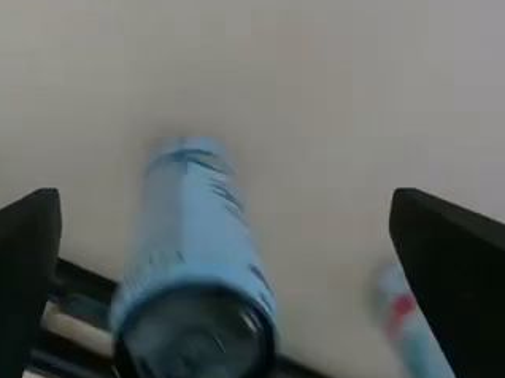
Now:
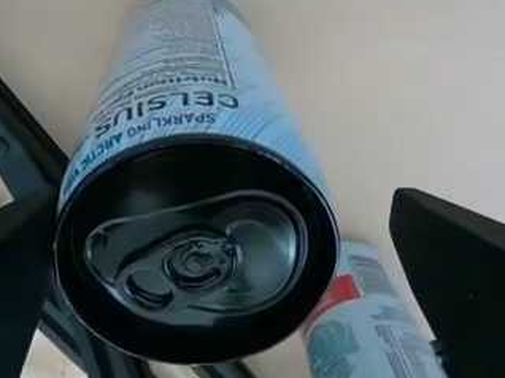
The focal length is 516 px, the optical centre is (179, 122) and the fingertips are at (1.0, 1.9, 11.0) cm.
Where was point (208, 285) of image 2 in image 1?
[209, 365]
